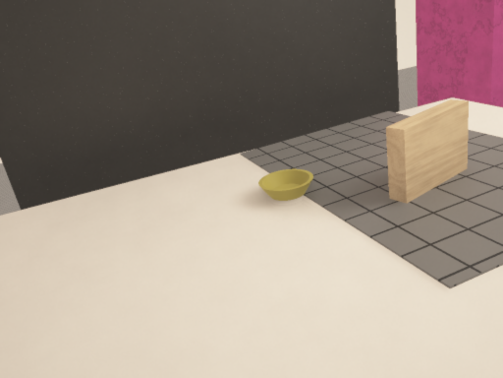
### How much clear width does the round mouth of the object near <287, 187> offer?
6 cm

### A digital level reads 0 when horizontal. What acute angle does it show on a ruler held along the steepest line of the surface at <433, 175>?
90°

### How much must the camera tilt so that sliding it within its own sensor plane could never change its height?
68°

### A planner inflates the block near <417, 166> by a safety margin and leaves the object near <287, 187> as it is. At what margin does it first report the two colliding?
10 cm

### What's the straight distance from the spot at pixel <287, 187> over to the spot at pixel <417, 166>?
17 cm

